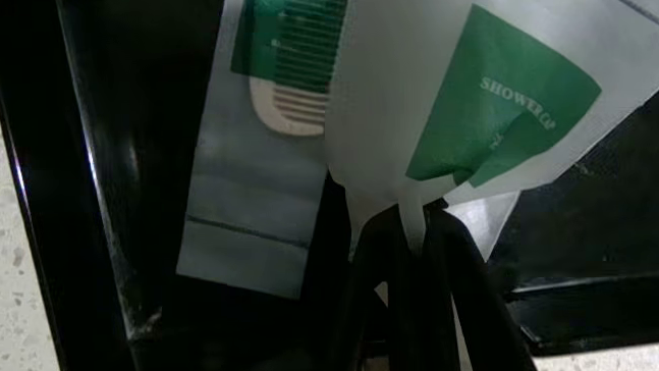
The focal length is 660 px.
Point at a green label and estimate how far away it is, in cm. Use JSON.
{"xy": [513, 98], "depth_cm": 10.8}
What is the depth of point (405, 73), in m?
0.107
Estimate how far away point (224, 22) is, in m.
0.188
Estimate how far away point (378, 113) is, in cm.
11.2
